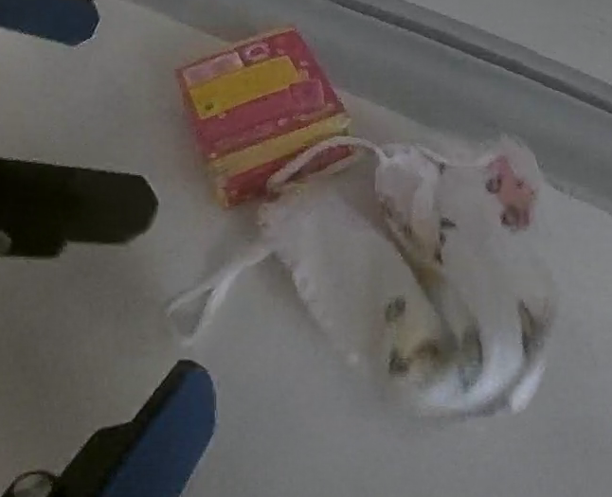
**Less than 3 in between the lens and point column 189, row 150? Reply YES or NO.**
NO

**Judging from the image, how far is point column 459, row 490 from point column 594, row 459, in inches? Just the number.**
1.3

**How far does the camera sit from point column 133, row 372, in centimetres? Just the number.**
13.9

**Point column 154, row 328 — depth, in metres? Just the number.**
0.144

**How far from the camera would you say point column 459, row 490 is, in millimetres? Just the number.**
116

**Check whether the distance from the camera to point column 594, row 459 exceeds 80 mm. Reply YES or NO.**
YES

